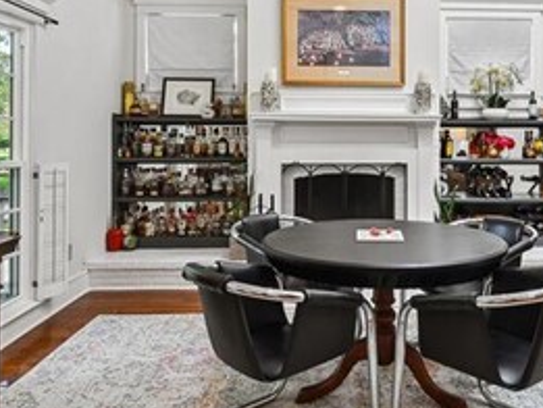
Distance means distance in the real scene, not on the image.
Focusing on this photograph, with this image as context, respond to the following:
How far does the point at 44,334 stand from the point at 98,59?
2172 millimetres

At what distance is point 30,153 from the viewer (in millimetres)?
3741

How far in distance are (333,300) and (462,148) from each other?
11.5ft

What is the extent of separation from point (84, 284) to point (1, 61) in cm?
191

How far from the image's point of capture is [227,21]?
17.1 feet

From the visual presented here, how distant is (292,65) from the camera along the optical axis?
4.60 metres

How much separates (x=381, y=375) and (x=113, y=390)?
1265 millimetres

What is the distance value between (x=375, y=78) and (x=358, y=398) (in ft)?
9.20

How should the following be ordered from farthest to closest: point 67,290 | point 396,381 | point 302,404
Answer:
point 67,290 > point 302,404 > point 396,381

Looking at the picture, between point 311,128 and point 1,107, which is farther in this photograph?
point 311,128

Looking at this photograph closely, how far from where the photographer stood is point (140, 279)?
4.74m

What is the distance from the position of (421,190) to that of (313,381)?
92.7 inches

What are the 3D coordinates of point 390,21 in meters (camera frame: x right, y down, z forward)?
(1.02, -1.56, 4.50)

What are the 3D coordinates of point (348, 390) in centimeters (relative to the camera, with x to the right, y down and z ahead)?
(38, 84, 267)

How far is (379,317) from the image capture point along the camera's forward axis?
260 cm

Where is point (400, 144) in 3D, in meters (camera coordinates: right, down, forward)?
(1.12, -0.52, 4.62)

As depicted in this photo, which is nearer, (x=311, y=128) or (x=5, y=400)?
(x=5, y=400)

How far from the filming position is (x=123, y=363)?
318cm

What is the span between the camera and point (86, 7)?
438cm

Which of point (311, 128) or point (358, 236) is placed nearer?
point (358, 236)

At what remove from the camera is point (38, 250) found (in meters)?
3.87

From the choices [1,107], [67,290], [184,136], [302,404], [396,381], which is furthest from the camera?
[184,136]

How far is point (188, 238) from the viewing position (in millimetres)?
5237
